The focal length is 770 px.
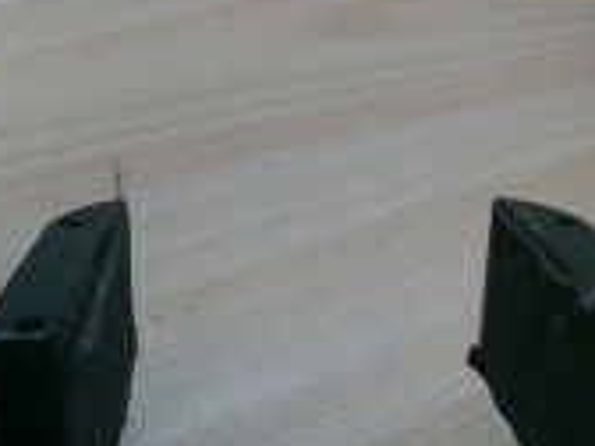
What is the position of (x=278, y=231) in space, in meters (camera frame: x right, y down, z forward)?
(-0.004, 0.002, 0.148)

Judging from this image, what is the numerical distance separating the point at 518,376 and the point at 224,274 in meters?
0.062

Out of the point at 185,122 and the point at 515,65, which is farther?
the point at 515,65

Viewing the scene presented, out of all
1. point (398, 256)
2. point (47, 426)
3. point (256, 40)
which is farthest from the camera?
point (256, 40)

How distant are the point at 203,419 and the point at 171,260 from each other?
0.030 meters

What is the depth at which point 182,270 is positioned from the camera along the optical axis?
137 millimetres

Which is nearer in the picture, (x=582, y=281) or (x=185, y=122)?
(x=582, y=281)

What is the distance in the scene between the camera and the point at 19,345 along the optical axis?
68 millimetres

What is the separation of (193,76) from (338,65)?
3.6cm

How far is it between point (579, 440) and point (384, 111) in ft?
0.357

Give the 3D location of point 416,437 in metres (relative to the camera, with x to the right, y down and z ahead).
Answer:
(0.019, 0.036, 0.130)

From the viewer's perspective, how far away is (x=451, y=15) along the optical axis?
0.674 feet

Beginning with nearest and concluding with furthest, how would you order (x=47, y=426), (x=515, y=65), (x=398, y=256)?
1. (x=47, y=426)
2. (x=398, y=256)
3. (x=515, y=65)

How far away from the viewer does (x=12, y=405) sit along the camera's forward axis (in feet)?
0.227

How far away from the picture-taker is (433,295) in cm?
14.9

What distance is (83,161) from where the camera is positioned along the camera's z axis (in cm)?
14.5

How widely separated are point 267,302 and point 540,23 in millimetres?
126

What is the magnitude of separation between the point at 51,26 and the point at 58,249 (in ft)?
0.314

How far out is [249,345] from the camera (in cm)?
13.2

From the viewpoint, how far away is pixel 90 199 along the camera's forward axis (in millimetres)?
140

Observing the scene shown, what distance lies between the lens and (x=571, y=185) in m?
0.178

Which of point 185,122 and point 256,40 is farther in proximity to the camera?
point 256,40

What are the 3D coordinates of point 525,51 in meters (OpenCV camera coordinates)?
(0.060, -0.045, 0.205)
